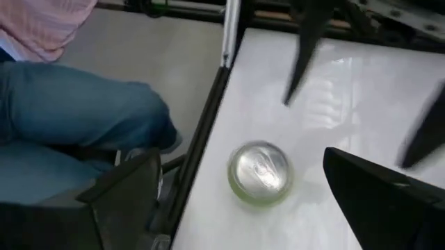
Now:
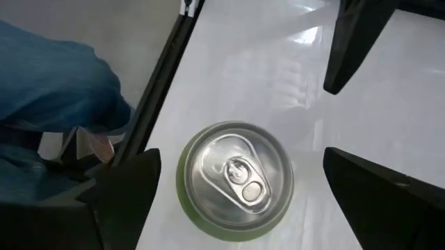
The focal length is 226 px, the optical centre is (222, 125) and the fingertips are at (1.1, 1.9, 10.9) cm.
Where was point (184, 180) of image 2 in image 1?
[233, 175]
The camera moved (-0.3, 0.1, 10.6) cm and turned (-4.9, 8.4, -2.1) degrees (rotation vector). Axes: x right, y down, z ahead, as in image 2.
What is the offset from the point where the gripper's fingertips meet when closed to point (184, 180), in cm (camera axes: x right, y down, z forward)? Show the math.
In image 1: (233, 175)
Lens distortion: small
Without the rotation = (233, 175) rotated by (4.9, -8.4, 2.1) degrees = (198, 155)
Disparity in y = 155 - 180 = -25 px
Pixels from centre = 155 - 125 = 30 px
Depth = (focal length * move down - pixels from centre * move ahead) / disparity = (226 * 0.1 - 30 * 10.6) / (-25) = (22.6 - 318) / (-25) = -295.4 / (-25) = 11.8 cm
Right of the camera = (x - centre x) * depth / focal length = (184 - 222) * 11.8 / 226 = -2.0 cm
Down from the camera = (y - centre y) * depth / focal length = (180 - 125) * 11.8 / 226 = 2.9 cm
From the fingertips = (right, down, depth) - fingertips = (-2.0, 2.9, 11.8) - (1.1, 1.9, 10.9) = (-3.1, 1.0, 0.9) cm
Between the fingers? maybe
